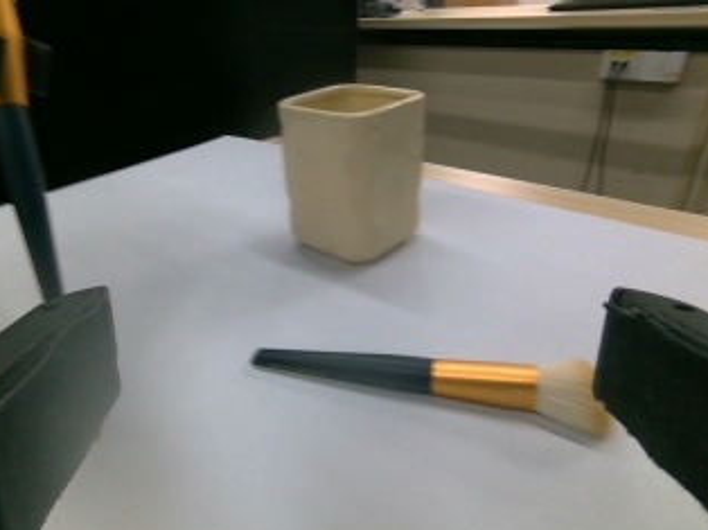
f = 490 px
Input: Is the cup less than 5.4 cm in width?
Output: Nope
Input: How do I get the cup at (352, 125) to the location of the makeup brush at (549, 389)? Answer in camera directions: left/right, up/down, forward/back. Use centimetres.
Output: 7.9 cm right; 14.0 cm down; 8.3 cm back
